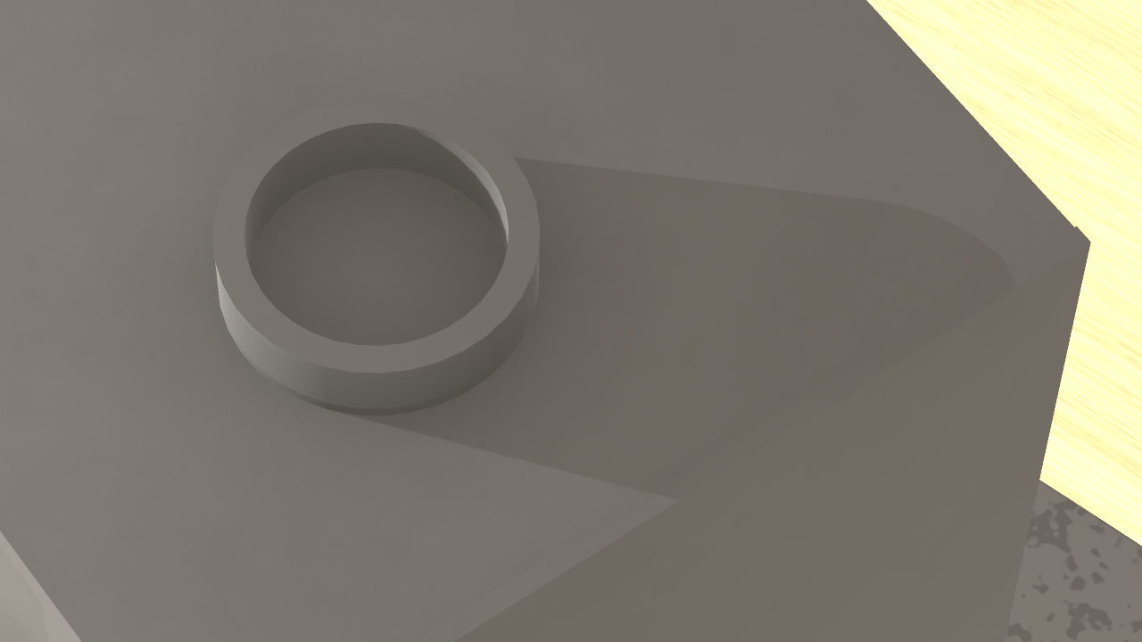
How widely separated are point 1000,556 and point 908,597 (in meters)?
0.043

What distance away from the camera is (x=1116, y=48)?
2.492 m

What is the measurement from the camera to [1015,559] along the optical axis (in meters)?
1.439

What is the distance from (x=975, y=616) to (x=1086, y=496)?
35.19 inches

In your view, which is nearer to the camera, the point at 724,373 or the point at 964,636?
the point at 724,373

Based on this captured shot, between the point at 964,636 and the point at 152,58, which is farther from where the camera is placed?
the point at 964,636

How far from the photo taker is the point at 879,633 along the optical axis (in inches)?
55.52

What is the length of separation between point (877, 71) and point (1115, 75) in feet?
3.937

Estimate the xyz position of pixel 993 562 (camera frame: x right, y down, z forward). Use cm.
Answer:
(13.9, 8.0, 142.7)

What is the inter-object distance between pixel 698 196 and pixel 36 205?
0.641 feet

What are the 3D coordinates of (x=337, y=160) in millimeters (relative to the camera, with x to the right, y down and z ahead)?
(-69, -47, 1277)

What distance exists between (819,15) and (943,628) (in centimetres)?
24.0

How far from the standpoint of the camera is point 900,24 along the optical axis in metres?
2.499

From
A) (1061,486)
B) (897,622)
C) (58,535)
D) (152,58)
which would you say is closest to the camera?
(58,535)

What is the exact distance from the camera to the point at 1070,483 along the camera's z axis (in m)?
2.343

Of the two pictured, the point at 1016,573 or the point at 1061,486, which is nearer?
the point at 1016,573

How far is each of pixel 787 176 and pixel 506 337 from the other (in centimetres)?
10.6

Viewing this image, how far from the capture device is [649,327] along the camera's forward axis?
1.257 metres

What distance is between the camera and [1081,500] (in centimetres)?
233.7

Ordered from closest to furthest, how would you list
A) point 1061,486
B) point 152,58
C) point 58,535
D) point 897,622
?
point 58,535
point 152,58
point 897,622
point 1061,486

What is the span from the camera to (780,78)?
1.303 metres

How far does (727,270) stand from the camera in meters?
1.267

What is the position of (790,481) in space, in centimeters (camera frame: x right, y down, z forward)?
(6.4, 4.7, 126.8)
